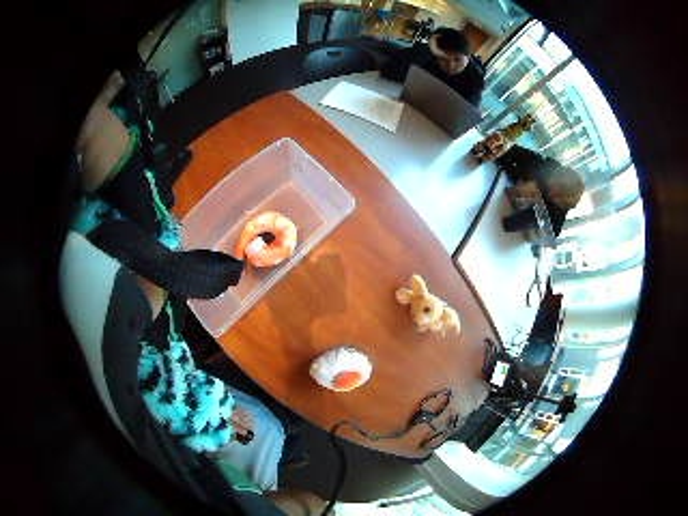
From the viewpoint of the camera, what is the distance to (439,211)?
0.449 meters

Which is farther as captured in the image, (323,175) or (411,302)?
(411,302)

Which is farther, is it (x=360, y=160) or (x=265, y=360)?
(x=360, y=160)

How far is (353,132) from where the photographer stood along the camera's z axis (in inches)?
16.73

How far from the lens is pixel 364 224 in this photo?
38.9cm

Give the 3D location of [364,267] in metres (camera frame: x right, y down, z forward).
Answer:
(0.035, 0.045, 0.375)

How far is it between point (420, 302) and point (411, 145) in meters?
0.491

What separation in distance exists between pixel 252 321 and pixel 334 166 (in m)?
0.424

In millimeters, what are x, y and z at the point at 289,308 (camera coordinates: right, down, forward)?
(-131, 131, 329)

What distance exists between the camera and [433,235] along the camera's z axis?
0.431 meters

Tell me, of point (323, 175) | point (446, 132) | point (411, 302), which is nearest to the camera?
point (323, 175)

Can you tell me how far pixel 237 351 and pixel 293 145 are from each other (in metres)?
0.465

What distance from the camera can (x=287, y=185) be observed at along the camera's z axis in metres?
0.365

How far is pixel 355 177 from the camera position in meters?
0.402

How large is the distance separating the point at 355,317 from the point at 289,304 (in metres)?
0.152

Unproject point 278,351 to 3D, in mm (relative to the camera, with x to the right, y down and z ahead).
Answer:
(-160, 234, 310)

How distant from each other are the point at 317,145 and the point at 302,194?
6.21 inches

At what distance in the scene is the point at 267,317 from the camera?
1.040 ft

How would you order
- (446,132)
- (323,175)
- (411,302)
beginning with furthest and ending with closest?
(446,132) > (411,302) > (323,175)

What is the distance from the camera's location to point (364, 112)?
0.442 meters

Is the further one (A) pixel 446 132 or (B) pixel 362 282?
(A) pixel 446 132

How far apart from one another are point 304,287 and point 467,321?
51.1cm

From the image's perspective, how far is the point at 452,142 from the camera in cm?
52.7
